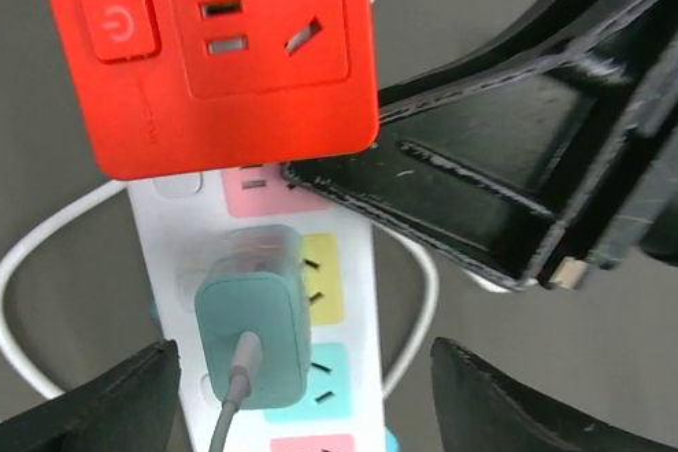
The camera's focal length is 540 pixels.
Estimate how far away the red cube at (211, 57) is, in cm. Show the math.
Physical span ≈ 5.8 cm
Edges: (69, 68), (371, 45)
Apparent span = √((371 - 69)² + (68 - 45)²) = 303 px
Distance from the camera = focal length · physical span / apparent span = 540 · 5.8 / 303 = 10.3 cm
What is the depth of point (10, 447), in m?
0.076
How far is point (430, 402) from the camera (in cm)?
36.6
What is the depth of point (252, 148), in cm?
10.6
